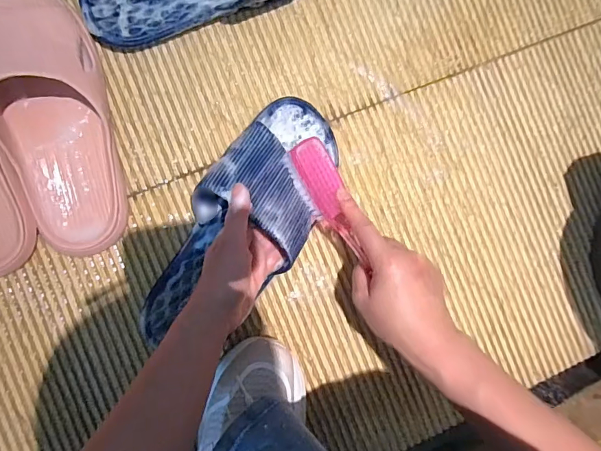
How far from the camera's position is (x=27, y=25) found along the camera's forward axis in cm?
34.1

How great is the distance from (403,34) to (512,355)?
1.210ft

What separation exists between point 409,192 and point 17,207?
1.290 ft

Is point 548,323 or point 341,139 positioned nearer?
point 341,139

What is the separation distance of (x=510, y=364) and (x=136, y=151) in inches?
18.02

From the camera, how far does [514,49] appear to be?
0.503 m

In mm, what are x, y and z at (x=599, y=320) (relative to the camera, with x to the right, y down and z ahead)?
(330, 106, 512)

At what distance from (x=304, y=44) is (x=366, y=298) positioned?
0.269m

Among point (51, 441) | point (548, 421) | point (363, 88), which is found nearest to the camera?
point (548, 421)

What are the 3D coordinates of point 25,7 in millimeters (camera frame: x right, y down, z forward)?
(-255, -203, 349)

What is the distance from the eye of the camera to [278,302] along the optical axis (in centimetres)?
42.7

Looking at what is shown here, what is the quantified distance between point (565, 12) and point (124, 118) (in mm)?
517

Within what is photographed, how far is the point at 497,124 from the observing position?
0.492 metres

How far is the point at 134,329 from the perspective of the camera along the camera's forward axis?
391 millimetres

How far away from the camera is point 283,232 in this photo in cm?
37.5

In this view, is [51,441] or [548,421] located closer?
[548,421]

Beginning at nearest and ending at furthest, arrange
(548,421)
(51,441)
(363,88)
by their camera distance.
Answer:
(548,421) < (51,441) < (363,88)

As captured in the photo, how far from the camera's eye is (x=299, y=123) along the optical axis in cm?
42.2

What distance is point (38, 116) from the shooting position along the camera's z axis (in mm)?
358

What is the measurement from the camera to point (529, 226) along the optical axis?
49.7 centimetres

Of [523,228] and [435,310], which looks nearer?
[435,310]

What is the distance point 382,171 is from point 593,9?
32.5 centimetres

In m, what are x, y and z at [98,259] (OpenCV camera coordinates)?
(-0.198, 0.034, 0.383)
